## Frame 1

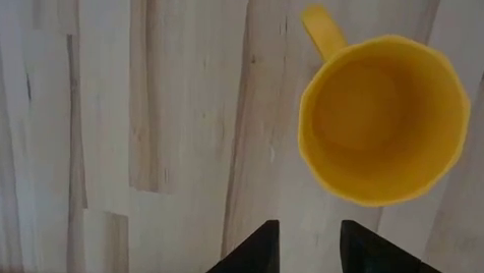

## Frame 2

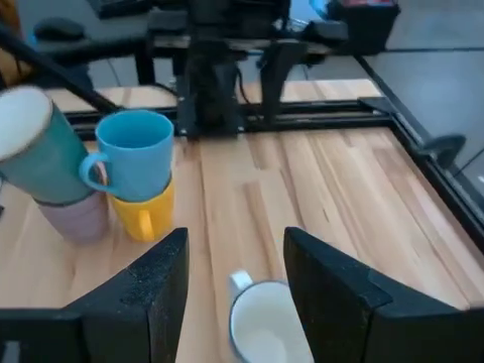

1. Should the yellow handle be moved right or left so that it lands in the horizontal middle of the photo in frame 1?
left
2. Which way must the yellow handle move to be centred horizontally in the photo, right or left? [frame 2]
right
